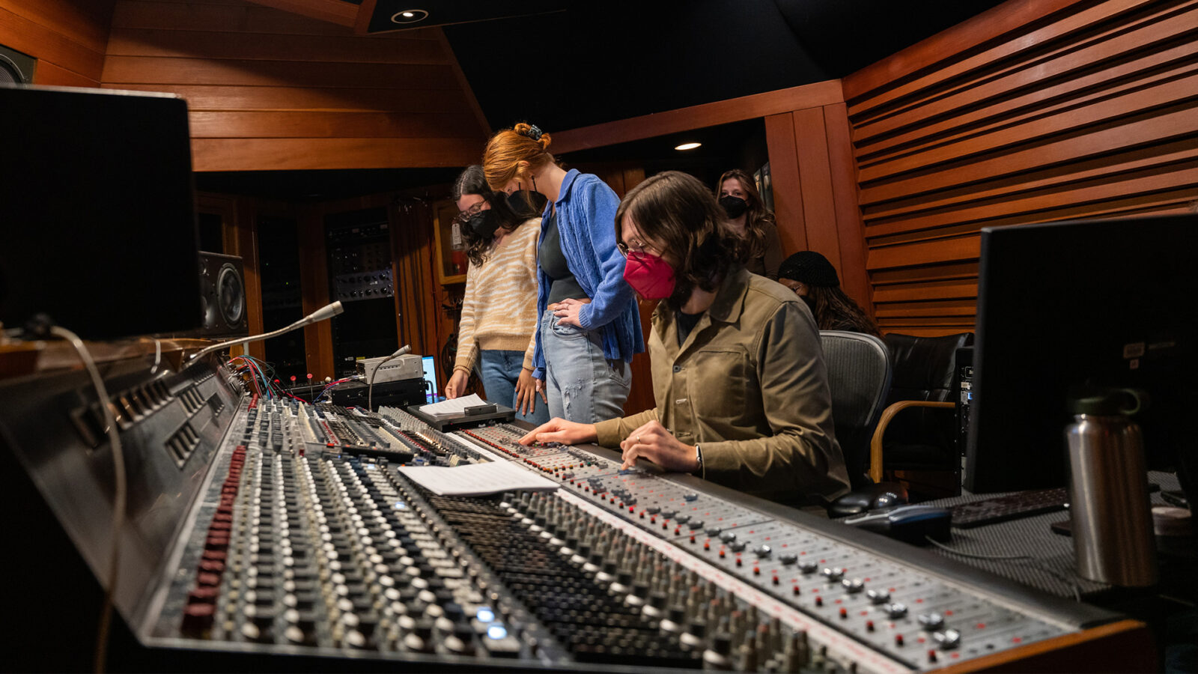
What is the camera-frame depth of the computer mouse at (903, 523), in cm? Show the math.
Opposite edges: (843, 522), (951, 522)
True span across the line of sight ≈ 15.1 cm
Apparent span = 951 - 843 = 108 px
Focal length ≈ 780 px
Distance = focal length × true span / apparent span = 780 × 15.1 / 108 = 109.1 cm
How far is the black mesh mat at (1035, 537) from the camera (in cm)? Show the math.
Opposite edges: (926, 504), (1176, 476)
True span across the line of sight ≈ 34.3 cm
Apparent span = √((1176 - 926)² + (504 - 476)²) = 252 px
Distance = focal length × true span / apparent span = 780 × 34.3 / 252 = 106.2 cm
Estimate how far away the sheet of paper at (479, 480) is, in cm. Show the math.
Opposite edges: (398, 468), (559, 485)
True span across the line of sight ≈ 27.3 cm
Apparent span = √((559 - 398)² + (485 - 468)²) = 162 px
Distance = focal length × true span / apparent span = 780 × 27.3 / 162 = 131.4 cm
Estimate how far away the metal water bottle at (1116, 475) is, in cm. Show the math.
Opposite edges: (1103, 389), (1117, 587)
True span across the line of sight ≈ 23.9 cm
Apparent span = √((1117 - 1103)² + (587 - 389)²) = 198 px
Distance = focal length × true span / apparent span = 780 × 23.9 / 198 = 94.2 cm
